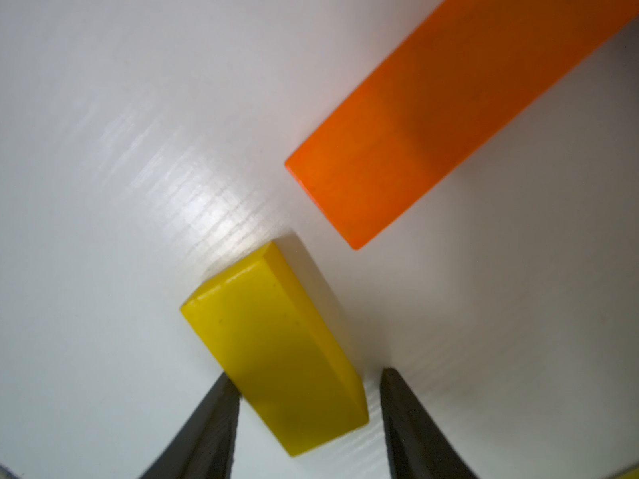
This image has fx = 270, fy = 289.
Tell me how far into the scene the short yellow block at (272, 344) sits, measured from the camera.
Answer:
Around 7.4 centimeters.
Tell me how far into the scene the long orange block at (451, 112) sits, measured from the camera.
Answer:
Around 6.4 centimeters.
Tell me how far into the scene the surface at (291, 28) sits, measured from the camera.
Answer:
Around 6.6 centimeters.
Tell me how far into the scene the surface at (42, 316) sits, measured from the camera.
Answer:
Around 8.5 centimeters.
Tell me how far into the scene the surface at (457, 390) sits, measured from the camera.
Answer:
Around 10.0 centimeters.
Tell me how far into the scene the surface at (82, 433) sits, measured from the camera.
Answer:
Around 9.8 centimeters.
